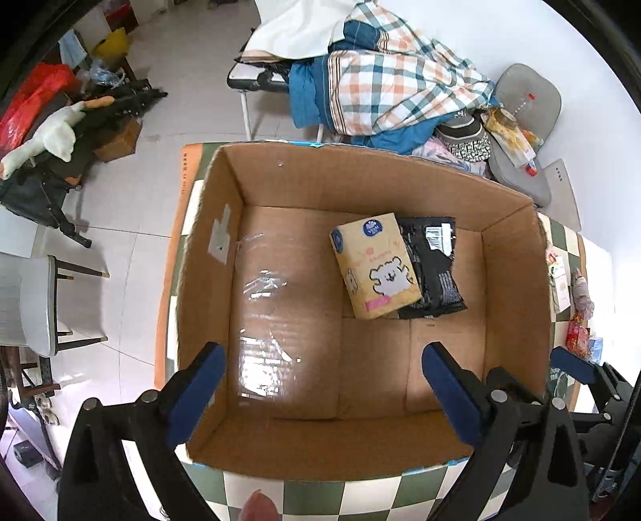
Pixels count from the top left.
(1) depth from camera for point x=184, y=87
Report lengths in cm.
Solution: around 109.7 cm
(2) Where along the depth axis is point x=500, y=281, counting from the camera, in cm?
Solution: around 25.5 cm
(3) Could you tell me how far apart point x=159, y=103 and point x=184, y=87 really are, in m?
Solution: around 0.202 m
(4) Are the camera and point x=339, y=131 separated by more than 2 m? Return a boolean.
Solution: false
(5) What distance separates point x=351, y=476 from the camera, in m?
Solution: around 0.132 m
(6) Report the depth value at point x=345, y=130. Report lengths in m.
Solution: around 0.760 m
